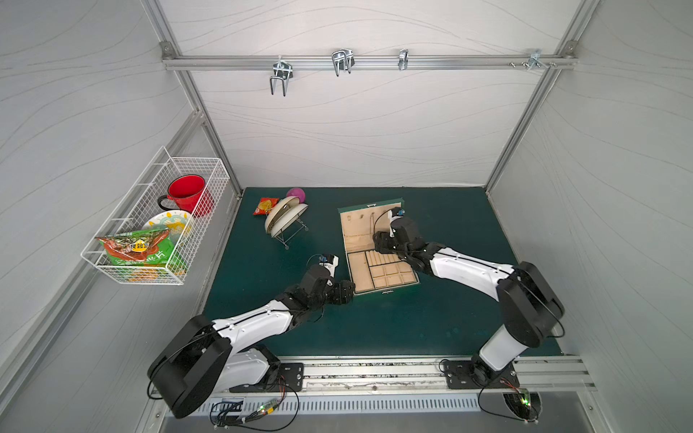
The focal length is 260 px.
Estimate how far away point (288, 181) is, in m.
1.233
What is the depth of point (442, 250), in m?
0.650
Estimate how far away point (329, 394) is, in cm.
72.6
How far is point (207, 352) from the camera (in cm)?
42.6
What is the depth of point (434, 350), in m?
0.802
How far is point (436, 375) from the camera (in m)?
0.769
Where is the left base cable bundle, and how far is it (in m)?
(223, 415), 0.695 m
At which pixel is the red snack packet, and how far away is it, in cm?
(265, 205), 114.8 cm
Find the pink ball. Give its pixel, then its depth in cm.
(297, 192), 114.5 cm
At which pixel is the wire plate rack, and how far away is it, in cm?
(299, 224), 107.8 cm
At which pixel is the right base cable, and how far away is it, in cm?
(443, 370), 76.8 cm
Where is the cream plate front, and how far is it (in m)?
(297, 212), 0.917 m
